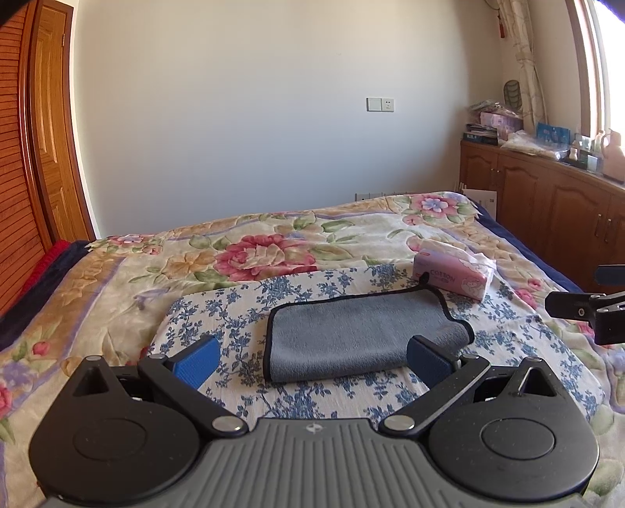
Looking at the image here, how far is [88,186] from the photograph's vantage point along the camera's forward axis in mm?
1434

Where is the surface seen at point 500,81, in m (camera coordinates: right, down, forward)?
(1.337, -1.370, 1.440)

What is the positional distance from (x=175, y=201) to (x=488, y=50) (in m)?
2.395

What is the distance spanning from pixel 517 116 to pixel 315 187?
137.8cm

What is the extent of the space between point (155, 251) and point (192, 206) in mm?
933

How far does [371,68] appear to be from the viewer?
1.393 m

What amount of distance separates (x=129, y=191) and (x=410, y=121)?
1821mm

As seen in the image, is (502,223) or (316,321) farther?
(502,223)

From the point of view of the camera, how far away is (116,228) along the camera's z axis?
1612mm

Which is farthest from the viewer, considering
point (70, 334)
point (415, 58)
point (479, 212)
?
point (415, 58)

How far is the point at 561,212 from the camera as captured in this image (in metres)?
0.958

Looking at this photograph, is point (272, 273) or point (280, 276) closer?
point (280, 276)

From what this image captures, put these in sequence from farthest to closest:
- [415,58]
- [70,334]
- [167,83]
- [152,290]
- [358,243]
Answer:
[415,58]
[167,83]
[358,243]
[152,290]
[70,334]

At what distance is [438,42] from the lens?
1313mm

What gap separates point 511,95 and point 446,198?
133.2cm

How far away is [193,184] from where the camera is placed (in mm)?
1585

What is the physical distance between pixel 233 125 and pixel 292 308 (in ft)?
4.529

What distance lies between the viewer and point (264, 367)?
351 millimetres

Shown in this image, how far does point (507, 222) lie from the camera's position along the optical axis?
1.369 metres

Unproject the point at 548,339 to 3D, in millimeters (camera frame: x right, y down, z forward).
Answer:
(390, 115, 361)

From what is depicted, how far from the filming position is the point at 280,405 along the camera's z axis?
327 millimetres

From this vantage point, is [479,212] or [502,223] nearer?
[479,212]

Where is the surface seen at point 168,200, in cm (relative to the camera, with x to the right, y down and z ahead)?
(-90.7, -43.6, 160.2)
